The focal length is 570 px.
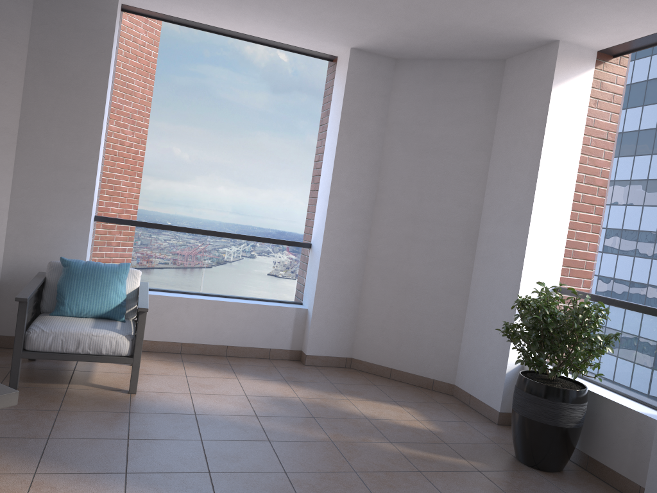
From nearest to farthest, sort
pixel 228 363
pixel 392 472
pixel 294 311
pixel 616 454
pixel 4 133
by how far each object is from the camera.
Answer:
1. pixel 392 472
2. pixel 616 454
3. pixel 4 133
4. pixel 228 363
5. pixel 294 311

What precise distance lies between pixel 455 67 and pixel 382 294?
2113 millimetres

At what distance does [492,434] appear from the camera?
4.07 metres

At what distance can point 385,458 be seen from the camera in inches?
133

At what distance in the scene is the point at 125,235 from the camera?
4.97m

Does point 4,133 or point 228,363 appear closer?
point 4,133

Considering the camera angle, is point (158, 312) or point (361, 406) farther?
point (158, 312)

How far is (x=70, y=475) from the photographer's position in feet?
8.72

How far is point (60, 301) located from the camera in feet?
13.1

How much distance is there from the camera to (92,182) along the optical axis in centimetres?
452

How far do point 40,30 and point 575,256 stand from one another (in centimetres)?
444

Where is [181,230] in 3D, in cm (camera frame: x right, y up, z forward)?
(-131, 14, 509)

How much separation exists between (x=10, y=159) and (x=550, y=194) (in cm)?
409

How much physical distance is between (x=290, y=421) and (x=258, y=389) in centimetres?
63

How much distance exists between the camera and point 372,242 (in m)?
5.29

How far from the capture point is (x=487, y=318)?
4.59 meters

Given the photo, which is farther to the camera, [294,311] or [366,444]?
[294,311]

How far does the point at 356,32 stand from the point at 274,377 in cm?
291

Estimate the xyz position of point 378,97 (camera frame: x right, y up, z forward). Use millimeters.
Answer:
(455, 1365, 5207)

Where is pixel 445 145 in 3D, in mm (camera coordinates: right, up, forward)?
(1030, 889, 5006)

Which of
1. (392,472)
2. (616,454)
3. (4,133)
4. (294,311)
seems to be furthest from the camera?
(294,311)

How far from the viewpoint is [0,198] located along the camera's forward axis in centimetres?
429

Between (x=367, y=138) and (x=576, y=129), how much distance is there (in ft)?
5.81
